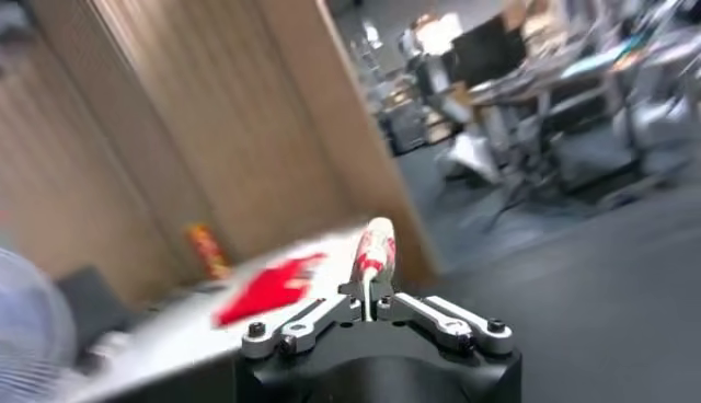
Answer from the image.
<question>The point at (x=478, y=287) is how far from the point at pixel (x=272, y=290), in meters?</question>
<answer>~0.52 m</answer>
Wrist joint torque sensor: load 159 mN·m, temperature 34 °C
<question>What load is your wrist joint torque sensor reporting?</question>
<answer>159 mN·m</answer>
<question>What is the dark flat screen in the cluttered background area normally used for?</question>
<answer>Displaying a computer's output</answer>
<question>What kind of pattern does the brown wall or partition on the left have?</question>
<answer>Faint lengthwise stripes</answer>
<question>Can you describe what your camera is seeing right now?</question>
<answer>My gripper is at the bottom of a tilted, blurry view, holding a white and red object between its fingers. Behind it is a pale tabletop with a bright red item on it, next to a brown panelled wall. At the upper right is a cluttered room with desks, a dark monitor and chairs.</answer>
